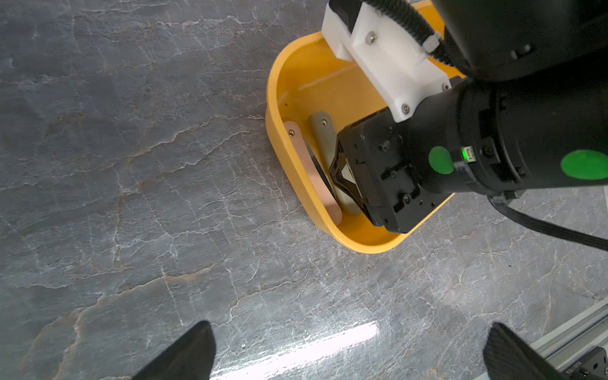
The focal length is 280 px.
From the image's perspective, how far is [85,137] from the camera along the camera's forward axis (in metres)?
0.213

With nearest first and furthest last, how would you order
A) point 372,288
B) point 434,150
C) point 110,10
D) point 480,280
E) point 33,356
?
point 434,150, point 33,356, point 110,10, point 372,288, point 480,280

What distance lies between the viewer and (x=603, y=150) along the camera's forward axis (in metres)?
0.078

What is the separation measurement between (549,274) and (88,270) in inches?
22.29

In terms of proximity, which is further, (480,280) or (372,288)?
(480,280)

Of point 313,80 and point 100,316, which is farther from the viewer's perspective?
point 313,80

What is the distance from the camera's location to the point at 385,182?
6.18 inches

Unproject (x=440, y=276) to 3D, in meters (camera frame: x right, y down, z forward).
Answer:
(0.163, 0.097, 0.315)

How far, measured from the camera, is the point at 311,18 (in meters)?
0.280

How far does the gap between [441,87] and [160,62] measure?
0.209 m

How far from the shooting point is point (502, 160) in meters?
0.110

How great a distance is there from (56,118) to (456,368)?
43.1cm

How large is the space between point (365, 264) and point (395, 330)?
75 millimetres

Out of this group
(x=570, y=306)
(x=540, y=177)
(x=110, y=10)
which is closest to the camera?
(x=540, y=177)

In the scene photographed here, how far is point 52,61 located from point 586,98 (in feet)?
0.964

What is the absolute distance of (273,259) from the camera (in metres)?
0.250

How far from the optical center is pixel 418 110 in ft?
0.496

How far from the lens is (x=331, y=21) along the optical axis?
17.8 cm

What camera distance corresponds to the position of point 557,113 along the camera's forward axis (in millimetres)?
85

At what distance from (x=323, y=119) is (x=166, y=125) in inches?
5.08

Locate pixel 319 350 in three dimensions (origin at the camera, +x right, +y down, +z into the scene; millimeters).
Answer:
(16, 135, 258)

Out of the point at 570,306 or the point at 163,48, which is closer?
the point at 163,48

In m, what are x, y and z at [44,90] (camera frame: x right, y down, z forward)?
(-0.167, -0.061, 0.208)
